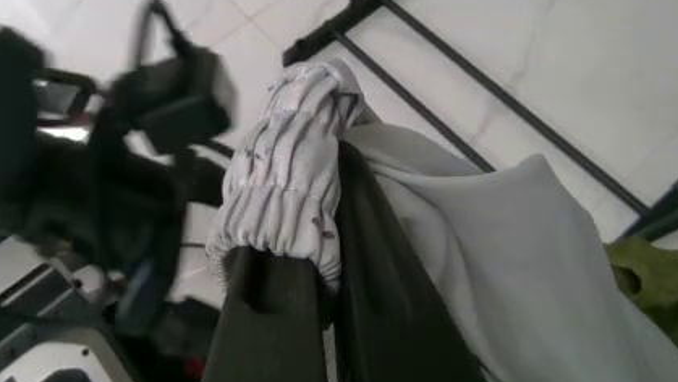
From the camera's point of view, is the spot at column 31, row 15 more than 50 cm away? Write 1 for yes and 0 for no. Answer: 1
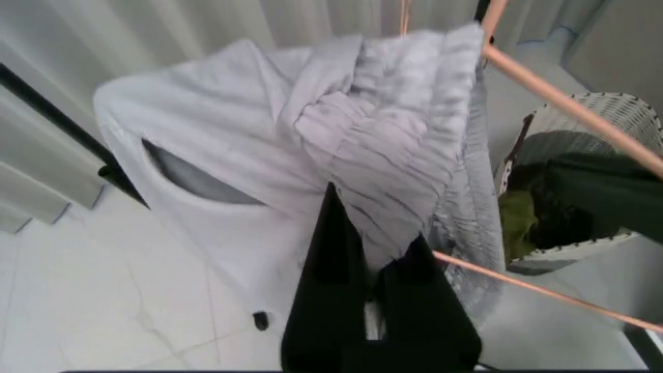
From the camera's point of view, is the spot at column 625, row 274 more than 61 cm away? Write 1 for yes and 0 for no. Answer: 1
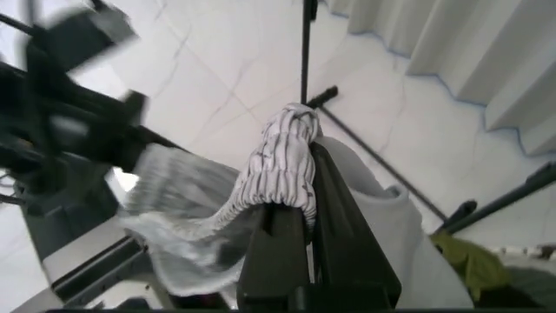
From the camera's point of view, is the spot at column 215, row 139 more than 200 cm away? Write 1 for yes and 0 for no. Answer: 0
